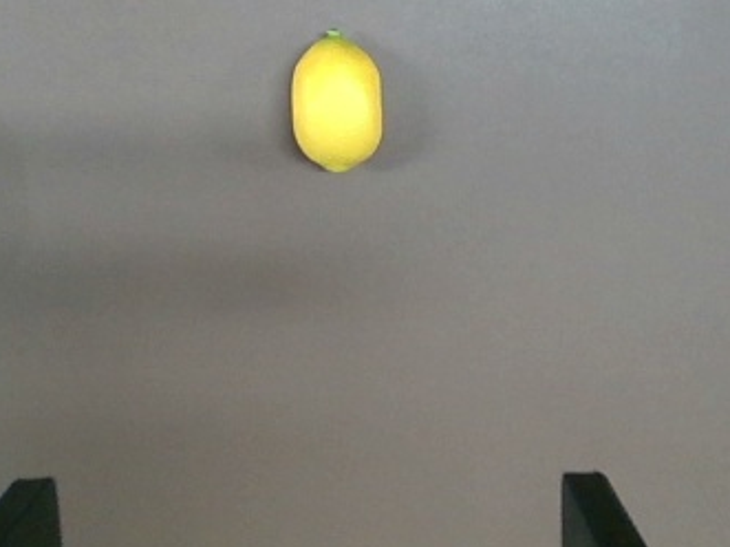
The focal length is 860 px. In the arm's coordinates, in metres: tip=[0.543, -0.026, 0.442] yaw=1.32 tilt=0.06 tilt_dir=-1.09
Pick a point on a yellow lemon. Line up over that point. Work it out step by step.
Yellow lemon: pixel (336, 89)
Spot straight below the gripper: (375, 161)
Gap right in the picture ≈ -0.023 m
Gap up in the picture ≈ 0.054 m
Picture right, in the arm's axes = (cos(yaw), sin(yaw)) = (cos(1.32), sin(1.32)) = (0.248, 0.969)
Picture up, in the arm's axes = (-sin(yaw), cos(yaw)) = (-0.969, 0.248)
Move = gap right * picture right + gap up * picture up = -0.023 * (0.248, 0.969) + 0.054 * (-0.969, 0.248) = (-0.058, -0.009) m
Goal = tip + move = (0.543, -0.026) + (-0.058, -0.009) = (0.485, -0.035) m
Length of the move = sqrt((-0.058)^2 + (-0.009)^2) = 0.059 m
Already lined up (within 0.02 m)? 0.059 >= 0.02, so no
